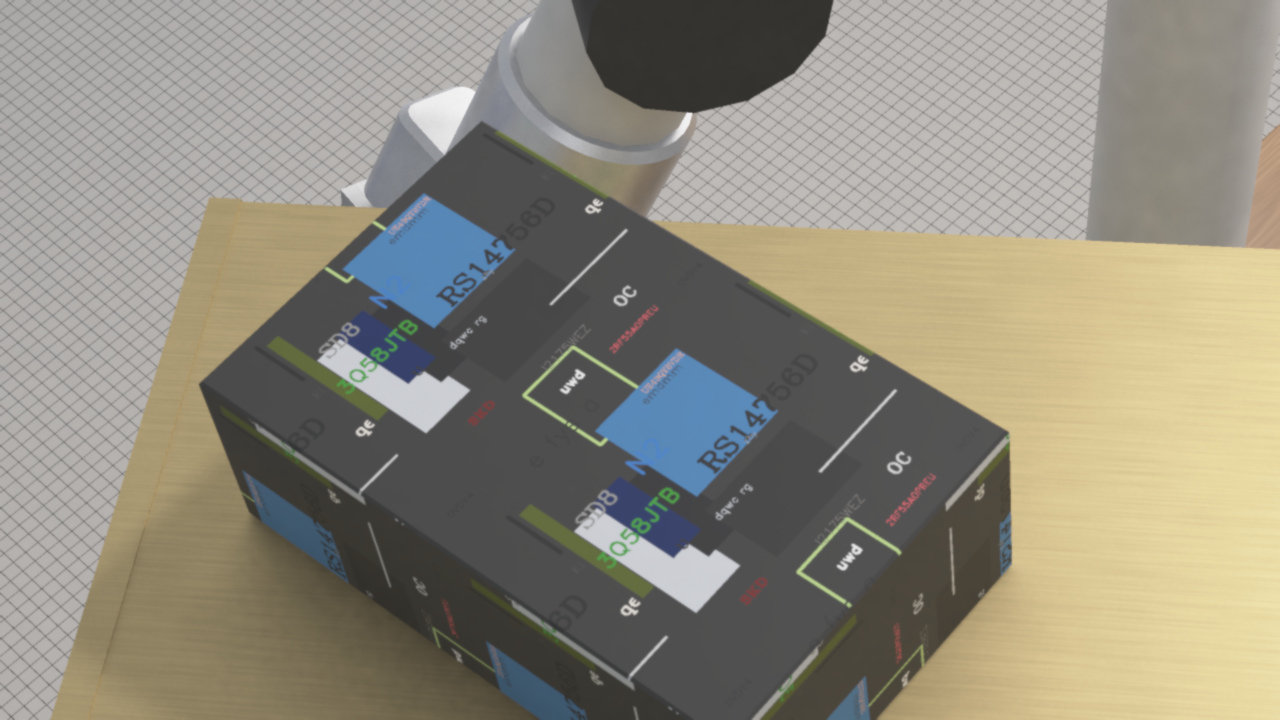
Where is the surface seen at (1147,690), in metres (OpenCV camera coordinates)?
(0.116, 0.075, 0.664)

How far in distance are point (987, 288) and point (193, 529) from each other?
20.8cm

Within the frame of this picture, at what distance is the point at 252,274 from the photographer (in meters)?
0.767

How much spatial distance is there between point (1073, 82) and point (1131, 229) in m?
1.604

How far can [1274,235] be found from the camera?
5.233 ft

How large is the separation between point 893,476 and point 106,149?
220.1 centimetres

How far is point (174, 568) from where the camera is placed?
2.343 feet

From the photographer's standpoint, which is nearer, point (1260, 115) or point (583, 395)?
point (583, 395)

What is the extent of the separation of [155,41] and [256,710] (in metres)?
2.215

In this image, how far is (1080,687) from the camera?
66.6 centimetres

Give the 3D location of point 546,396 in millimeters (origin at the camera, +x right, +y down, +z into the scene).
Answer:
(-21, 8, 663)

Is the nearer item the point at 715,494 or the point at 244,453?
the point at 715,494

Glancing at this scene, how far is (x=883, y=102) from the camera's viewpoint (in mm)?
2682

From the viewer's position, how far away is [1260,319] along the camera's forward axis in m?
0.722

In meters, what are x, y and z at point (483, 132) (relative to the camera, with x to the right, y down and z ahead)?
(-0.038, -0.056, 0.713)

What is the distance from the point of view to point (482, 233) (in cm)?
69.4

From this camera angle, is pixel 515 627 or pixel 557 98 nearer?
pixel 515 627

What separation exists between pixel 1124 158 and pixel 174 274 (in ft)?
5.559

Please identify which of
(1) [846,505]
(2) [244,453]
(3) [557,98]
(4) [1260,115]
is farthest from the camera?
(4) [1260,115]

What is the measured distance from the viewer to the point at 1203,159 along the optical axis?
1055 mm

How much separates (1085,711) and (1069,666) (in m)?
0.012

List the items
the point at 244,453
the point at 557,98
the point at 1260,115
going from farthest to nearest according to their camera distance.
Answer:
1. the point at 1260,115
2. the point at 557,98
3. the point at 244,453

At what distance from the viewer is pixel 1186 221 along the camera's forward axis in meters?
1.083
